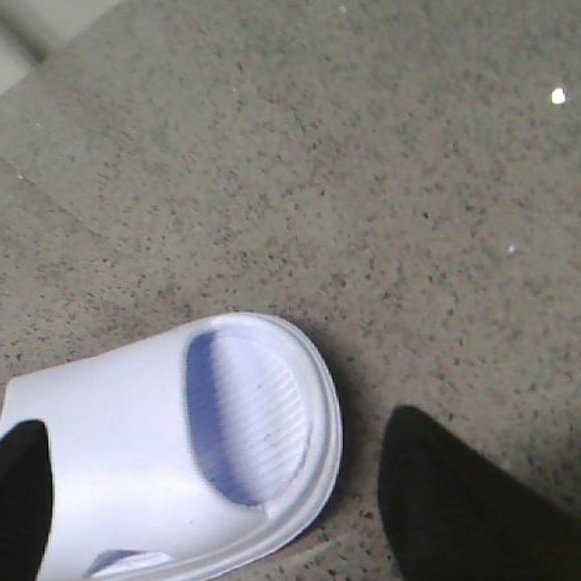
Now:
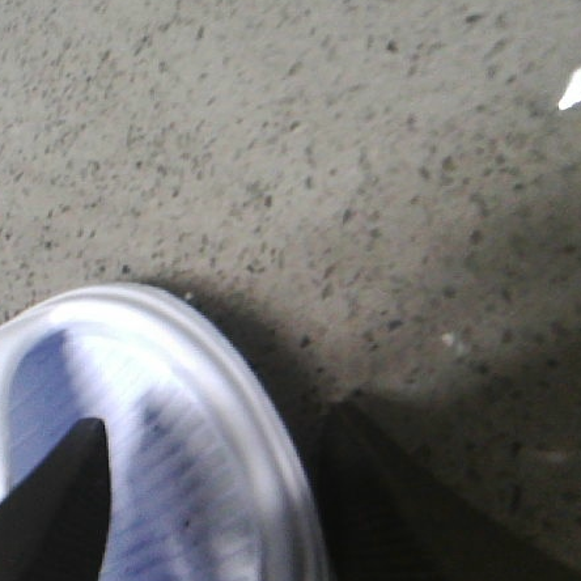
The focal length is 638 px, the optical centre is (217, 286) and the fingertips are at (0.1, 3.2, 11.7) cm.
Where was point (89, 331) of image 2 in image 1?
[232, 334]
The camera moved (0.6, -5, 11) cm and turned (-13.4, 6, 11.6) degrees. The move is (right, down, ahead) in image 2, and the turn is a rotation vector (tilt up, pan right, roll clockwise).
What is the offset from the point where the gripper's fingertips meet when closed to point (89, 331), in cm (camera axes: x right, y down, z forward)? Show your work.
In image 1: (232, 334)
Lens distortion: small
Without the rotation = (232, 334) rotated by (13.4, -6, -11.6) degrees = (159, 187)
Shift in y = 187 − 331 = -144 px
Pixels from centre = 187 − 286 = -99 px
Depth = (focal length × move down − pixels from centre × move ahead) ÷ shift = (638 × (-5) − (-99) × 11) ÷ (-144) = (-3190 − (-1089)) ÷ (-144) = -2101 ÷ (-144) = 14.6 cm
Right of the camera = (x − centre x) × depth ÷ focal length = (89 − 217) × 14.6 ÷ 638 = -2.9 cm
Down from the camera = (y − centre y) × depth ÷ focal length = (331 − 286) × 14.6 ÷ 638 = 1.0 cm
From the fingertips = (right, down, depth) − fingertips = (-2.9, 1.0, 14.6) − (0.1, 3.2, 11.7) = (-3.0, -2.2, 2.9) cm
Would the fingertips close on that exact spot? no
